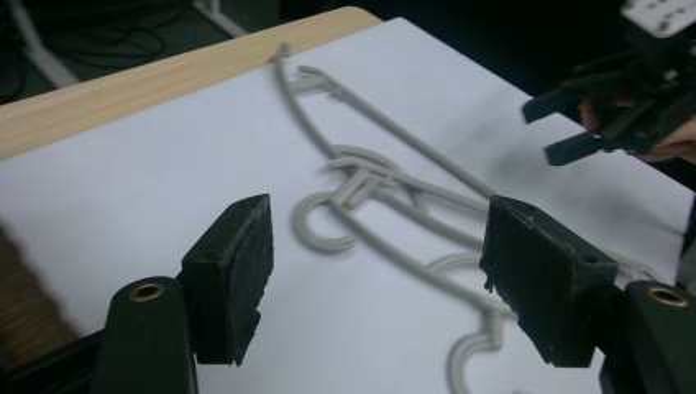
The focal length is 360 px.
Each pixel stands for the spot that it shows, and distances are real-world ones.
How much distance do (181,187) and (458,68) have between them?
434mm

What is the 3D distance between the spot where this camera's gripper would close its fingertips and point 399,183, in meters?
0.256

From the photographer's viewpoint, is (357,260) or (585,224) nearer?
(357,260)

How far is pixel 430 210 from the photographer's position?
355mm

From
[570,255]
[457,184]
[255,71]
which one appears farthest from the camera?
[255,71]

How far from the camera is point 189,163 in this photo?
0.329 m

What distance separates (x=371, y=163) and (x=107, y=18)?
1819 mm

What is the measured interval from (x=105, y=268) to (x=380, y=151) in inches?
10.66

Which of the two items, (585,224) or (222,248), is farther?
(585,224)

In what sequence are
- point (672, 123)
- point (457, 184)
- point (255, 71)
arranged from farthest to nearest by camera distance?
point (255, 71)
point (457, 184)
point (672, 123)

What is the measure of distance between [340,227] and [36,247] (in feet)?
0.746

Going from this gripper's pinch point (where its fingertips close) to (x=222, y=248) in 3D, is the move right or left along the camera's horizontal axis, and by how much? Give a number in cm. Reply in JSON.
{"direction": "left", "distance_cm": 3.5}

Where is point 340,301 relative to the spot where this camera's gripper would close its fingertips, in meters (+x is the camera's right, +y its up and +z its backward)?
(-0.015, -0.073, -0.164)

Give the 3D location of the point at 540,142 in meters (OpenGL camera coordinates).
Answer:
(0.255, 0.073, -0.468)

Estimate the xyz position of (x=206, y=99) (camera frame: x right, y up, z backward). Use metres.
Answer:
(-0.155, 0.107, -0.386)

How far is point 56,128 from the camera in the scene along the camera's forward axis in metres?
0.346

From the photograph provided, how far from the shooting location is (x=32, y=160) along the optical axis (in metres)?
0.298

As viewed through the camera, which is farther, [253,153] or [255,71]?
[255,71]

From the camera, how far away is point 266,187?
12.98 inches

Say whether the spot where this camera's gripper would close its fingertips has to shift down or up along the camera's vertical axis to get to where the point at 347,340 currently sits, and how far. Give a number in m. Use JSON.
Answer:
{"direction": "down", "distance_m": 0.097}

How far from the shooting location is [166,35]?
159.1 cm

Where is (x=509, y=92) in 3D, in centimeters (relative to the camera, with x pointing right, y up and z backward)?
(24.1, 15.6, -53.0)

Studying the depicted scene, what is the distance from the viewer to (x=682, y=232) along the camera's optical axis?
0.415m

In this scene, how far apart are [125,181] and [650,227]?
0.554 metres

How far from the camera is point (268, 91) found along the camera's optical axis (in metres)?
0.417

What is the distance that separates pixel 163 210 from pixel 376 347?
7.99 inches

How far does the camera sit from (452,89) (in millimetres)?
502
